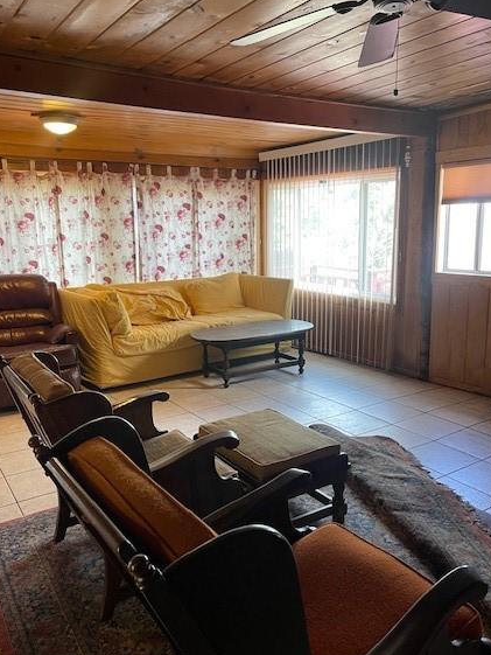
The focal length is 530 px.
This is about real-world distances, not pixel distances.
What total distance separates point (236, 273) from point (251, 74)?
3.31 meters

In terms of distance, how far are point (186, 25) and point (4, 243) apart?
3.46 m

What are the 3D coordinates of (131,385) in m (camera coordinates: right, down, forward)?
(-1.06, 0.54, 4.88)

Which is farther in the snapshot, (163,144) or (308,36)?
(163,144)

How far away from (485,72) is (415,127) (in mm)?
1110

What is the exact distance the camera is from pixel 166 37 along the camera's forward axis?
97.2 inches

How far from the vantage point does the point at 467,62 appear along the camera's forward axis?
3072mm

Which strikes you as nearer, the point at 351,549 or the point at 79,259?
the point at 351,549

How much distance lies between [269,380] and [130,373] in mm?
1315

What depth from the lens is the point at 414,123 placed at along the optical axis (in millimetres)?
4404

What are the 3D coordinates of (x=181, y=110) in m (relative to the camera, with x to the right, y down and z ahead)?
(-0.39, -1.30, 3.13)

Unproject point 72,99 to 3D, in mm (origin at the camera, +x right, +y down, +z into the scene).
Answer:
(-915, -1204, 2751)

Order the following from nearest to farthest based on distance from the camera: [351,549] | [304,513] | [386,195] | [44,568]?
[351,549]
[44,568]
[304,513]
[386,195]

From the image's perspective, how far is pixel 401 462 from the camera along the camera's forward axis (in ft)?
10.3

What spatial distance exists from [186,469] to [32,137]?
4230 millimetres

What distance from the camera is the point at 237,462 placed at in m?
2.40

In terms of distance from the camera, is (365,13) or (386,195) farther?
(386,195)

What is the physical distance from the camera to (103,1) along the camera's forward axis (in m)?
2.06

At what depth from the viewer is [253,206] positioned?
663 cm

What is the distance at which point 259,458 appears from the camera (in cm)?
236

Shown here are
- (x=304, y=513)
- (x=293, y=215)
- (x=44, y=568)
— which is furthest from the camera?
(x=293, y=215)

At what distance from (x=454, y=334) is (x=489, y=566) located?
2.73 meters

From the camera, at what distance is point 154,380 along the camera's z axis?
5013 mm
